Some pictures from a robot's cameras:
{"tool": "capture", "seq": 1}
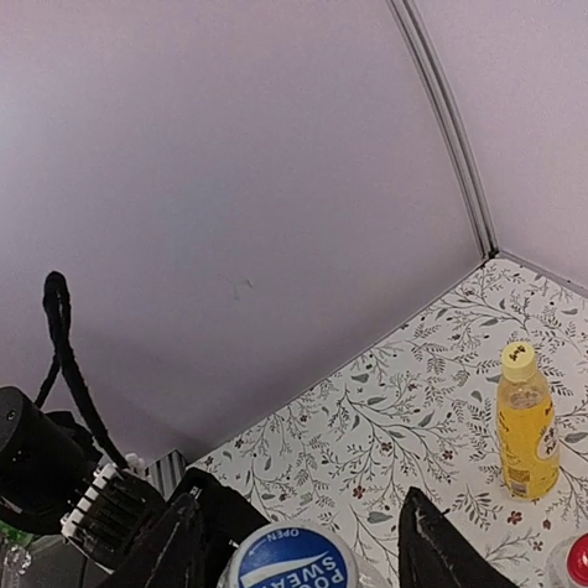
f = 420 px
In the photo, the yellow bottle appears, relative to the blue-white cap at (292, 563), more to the right.
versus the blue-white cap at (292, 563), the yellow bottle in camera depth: farther
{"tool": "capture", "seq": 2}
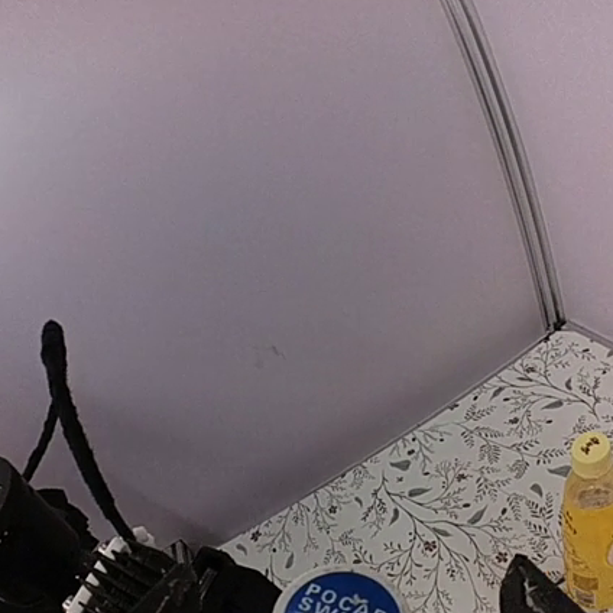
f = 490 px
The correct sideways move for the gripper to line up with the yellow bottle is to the right.
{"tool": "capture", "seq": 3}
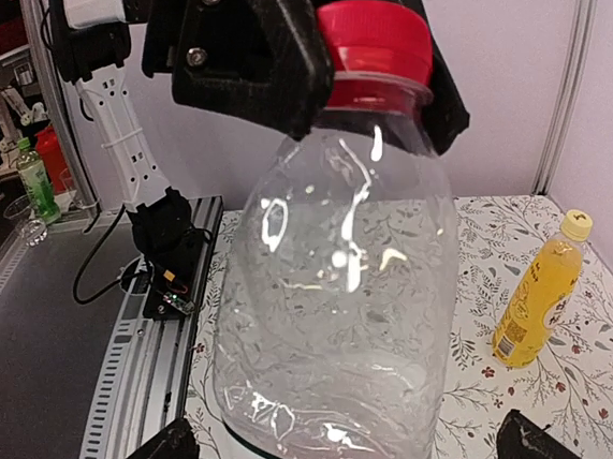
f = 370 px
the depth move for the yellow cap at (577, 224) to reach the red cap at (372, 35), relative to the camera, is closer
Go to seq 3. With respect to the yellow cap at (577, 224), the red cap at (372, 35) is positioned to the left in the frame.
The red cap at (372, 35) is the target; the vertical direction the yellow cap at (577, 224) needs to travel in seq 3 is up.
